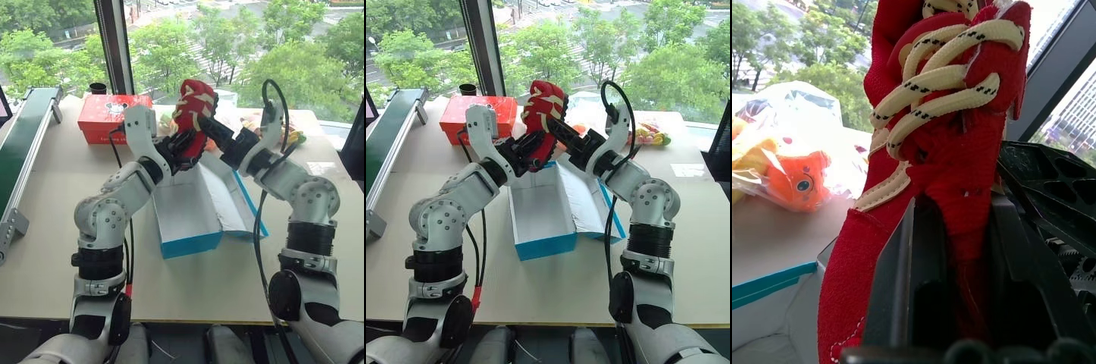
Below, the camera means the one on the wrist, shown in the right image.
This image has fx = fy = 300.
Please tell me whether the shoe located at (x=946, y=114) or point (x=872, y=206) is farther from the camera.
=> Point (x=872, y=206)
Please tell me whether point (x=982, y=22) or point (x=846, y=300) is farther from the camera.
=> Point (x=846, y=300)
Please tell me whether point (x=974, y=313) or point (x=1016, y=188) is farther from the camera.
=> Point (x=1016, y=188)
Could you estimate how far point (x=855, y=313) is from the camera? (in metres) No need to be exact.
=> 0.09 m
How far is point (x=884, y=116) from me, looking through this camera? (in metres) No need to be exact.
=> 0.09 m
